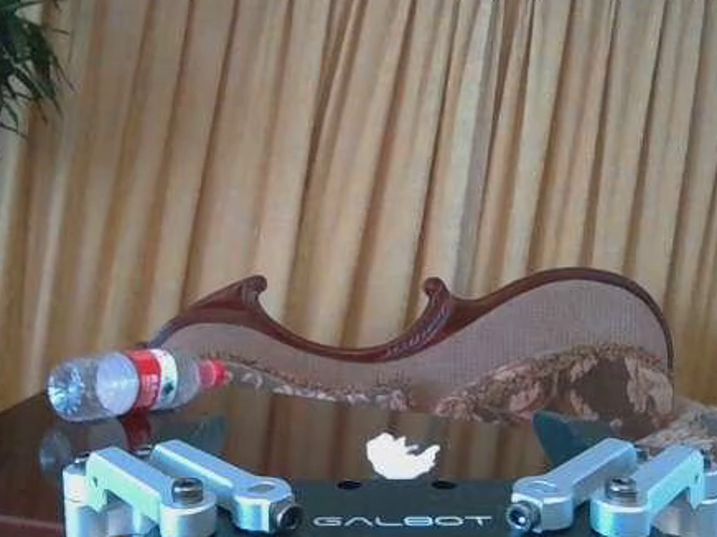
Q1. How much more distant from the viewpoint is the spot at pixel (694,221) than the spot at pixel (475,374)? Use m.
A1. around 0.73 m

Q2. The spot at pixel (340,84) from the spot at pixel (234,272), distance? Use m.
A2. around 0.84 m

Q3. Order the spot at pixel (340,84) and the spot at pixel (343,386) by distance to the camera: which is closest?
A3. the spot at pixel (343,386)

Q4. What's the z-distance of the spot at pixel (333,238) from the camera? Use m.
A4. around 2.56 m

